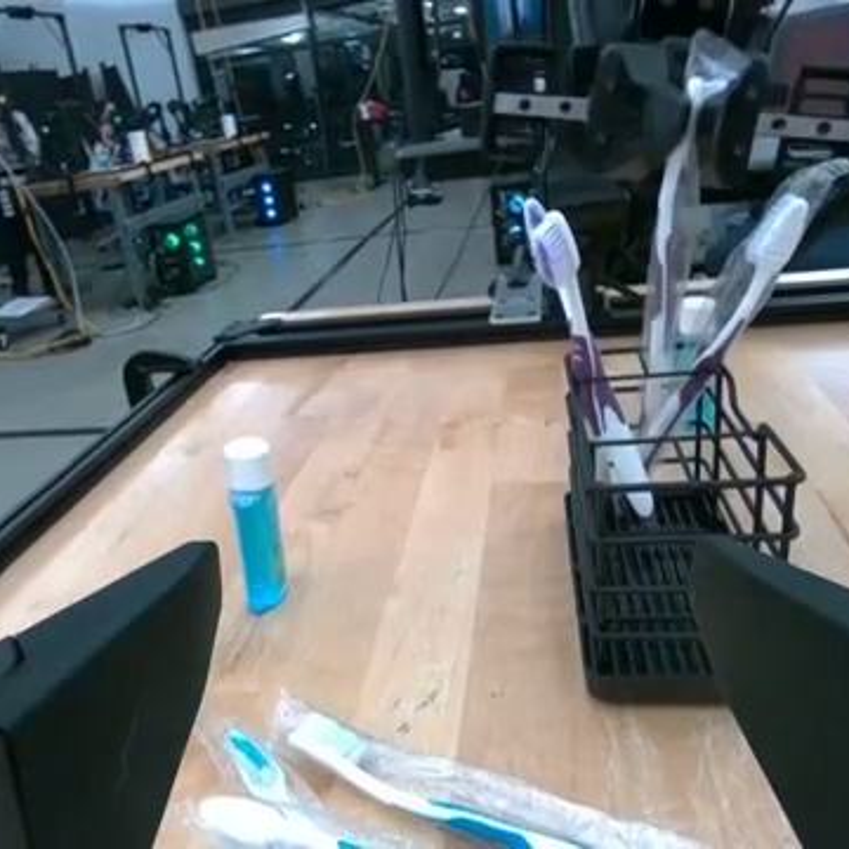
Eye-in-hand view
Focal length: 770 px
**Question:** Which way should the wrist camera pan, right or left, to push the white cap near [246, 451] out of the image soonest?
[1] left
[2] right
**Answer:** 2

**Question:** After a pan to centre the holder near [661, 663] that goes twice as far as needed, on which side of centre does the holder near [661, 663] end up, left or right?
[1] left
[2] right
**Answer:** 1

